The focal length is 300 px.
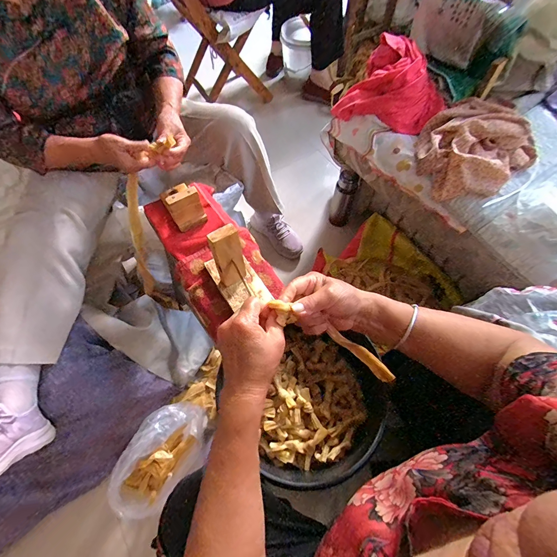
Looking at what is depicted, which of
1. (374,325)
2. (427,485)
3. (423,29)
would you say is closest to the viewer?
(427,485)

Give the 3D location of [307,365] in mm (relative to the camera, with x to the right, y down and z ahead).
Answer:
(64, 191, 652)

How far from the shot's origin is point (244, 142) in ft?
2.404

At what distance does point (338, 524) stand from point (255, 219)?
0.951m

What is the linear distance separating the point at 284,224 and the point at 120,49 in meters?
0.629

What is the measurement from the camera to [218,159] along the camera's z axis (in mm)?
793

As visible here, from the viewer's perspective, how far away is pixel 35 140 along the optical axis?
0.591 metres

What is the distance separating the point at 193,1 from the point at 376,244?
3.544ft

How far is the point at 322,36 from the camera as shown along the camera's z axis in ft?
4.573

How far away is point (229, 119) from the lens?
70.9 centimetres

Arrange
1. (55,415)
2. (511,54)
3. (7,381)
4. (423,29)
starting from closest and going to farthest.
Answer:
(7,381) → (55,415) → (511,54) → (423,29)

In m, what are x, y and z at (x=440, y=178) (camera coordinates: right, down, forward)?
(0.368, -0.228, 0.672)

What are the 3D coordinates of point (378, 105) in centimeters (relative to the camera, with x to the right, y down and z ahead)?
(25.3, -44.0, 75.0)

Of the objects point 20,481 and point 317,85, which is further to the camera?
point 317,85

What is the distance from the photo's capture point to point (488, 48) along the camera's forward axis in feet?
2.373

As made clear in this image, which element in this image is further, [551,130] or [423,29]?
[423,29]

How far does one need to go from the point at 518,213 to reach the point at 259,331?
2.092ft

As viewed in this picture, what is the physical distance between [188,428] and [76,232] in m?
0.563

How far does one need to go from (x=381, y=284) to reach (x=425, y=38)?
28.00 inches

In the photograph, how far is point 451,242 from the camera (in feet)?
2.399

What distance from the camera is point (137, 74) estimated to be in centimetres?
68.7

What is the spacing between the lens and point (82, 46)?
0.587m

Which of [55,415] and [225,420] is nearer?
[225,420]
